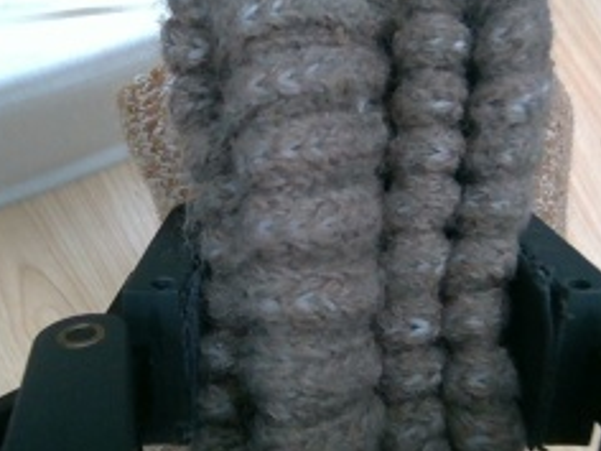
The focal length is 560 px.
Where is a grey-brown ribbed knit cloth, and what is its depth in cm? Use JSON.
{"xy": [357, 105], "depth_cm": 7.4}
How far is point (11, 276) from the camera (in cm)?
24.3
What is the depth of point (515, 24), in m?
0.074
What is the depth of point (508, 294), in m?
0.081
